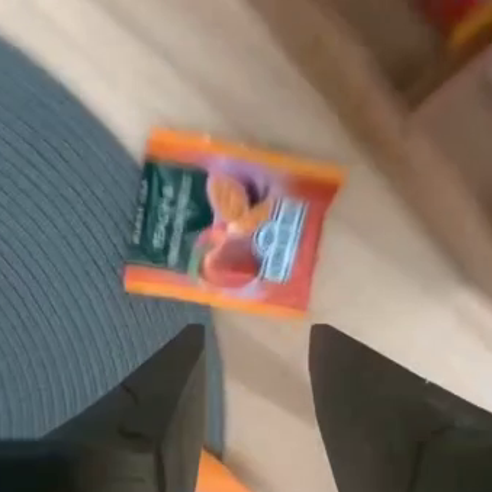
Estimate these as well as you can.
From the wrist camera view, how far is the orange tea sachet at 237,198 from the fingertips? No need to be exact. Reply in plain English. 9 cm in a straight line.
